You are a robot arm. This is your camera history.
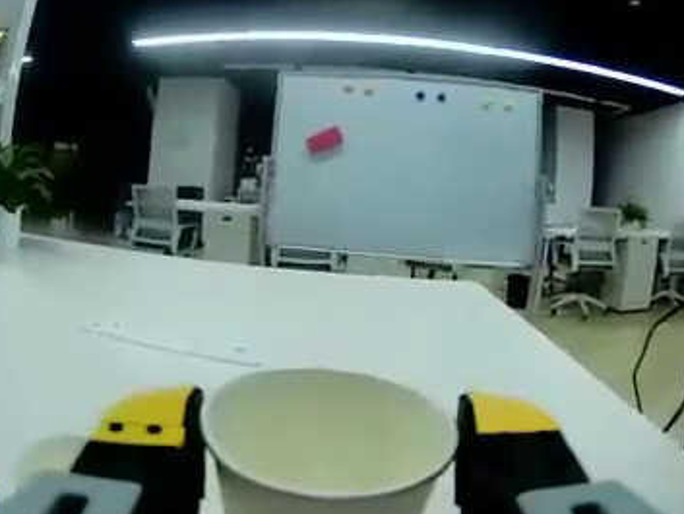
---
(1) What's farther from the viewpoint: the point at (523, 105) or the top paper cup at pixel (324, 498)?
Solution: the point at (523, 105)
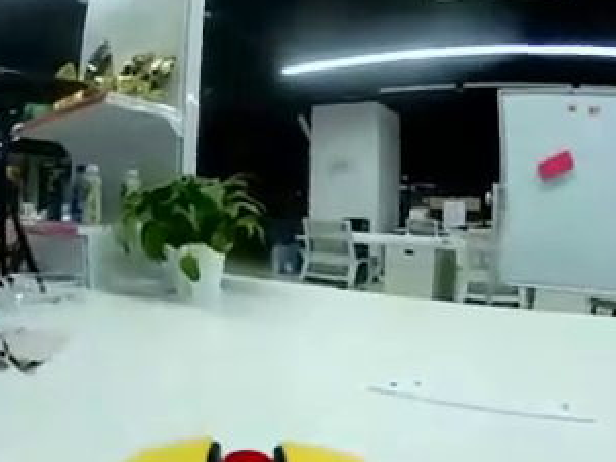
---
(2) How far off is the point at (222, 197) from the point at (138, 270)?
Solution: 34.6 cm
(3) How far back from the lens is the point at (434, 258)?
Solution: 311.0 cm
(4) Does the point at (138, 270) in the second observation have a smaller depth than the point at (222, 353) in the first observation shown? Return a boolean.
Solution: false
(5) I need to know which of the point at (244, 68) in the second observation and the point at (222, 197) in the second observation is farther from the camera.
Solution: the point at (244, 68) in the second observation
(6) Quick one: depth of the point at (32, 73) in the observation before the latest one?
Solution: 337.0 cm
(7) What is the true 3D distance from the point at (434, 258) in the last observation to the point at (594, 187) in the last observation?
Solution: 209.0 cm
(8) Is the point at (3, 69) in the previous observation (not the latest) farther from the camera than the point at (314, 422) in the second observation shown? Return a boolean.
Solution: true
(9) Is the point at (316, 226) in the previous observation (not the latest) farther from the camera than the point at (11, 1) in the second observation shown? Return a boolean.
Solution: false
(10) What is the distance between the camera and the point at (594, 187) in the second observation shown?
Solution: 104.9 cm
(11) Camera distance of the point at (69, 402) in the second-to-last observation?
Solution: 33.5 cm
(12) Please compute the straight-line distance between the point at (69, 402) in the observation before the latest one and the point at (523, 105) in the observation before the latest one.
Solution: 138.9 cm
